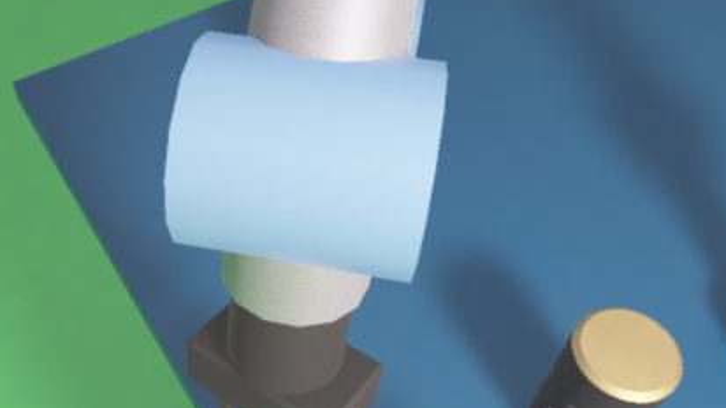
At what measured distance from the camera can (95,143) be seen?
771 mm

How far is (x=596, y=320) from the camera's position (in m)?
0.558

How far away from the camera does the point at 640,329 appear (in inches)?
21.93

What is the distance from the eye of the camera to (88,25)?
2.117 metres

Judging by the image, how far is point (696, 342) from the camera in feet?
2.298

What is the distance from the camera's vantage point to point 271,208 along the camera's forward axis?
325 millimetres

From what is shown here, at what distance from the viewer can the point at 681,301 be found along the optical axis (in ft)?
2.373

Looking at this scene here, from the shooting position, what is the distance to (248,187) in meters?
0.322

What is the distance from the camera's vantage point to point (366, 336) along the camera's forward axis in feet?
2.204
